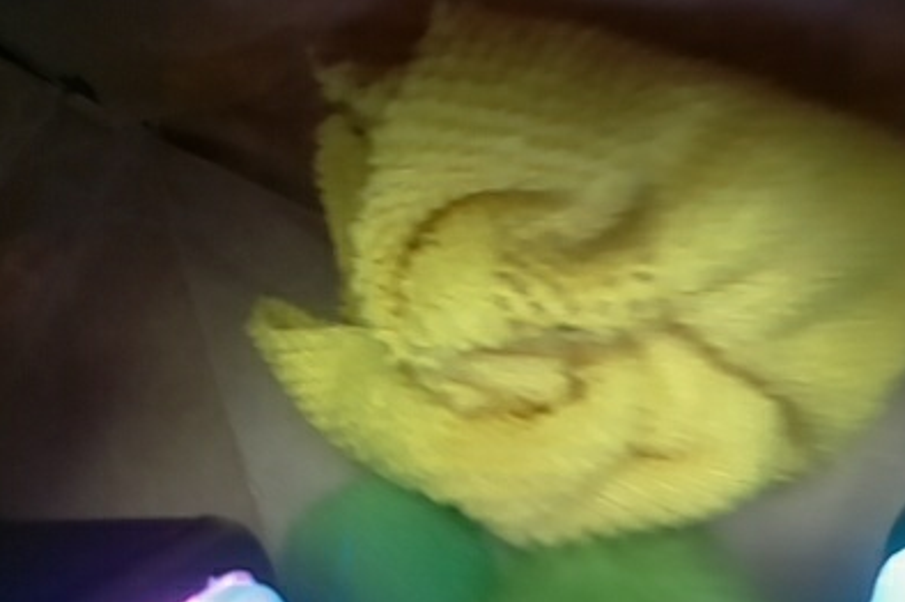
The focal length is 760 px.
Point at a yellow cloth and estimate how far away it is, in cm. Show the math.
Position in the image: (644, 279)
Edges: (535, 543), (685, 61)
Size in pixels = sqrt((685 - 535)^2 + (543 - 61)^2) = 505 px
Real size: about 5.2 cm
Distance from the camera = focal length * real size / size in pixels = 760 * 5.2 / 505 = 7.8 cm
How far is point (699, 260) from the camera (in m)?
0.072
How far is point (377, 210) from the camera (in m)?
0.071
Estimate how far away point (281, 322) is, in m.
0.096
